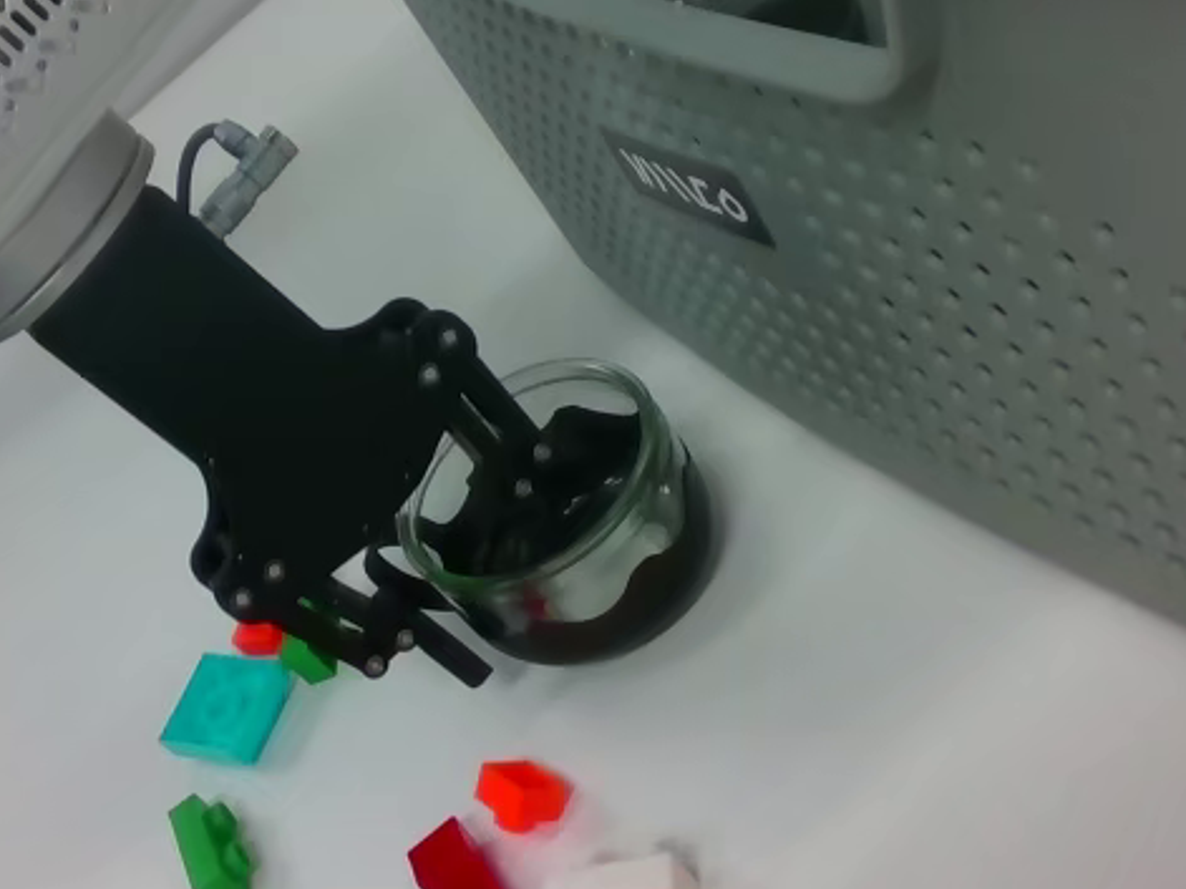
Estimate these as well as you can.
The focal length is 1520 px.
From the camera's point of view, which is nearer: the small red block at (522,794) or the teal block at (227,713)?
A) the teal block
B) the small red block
B)
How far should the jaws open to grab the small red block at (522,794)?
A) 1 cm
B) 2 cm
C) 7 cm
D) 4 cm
B)
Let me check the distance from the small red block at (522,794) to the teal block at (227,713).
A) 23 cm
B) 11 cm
B)
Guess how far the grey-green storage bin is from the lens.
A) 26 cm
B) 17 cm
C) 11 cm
A)
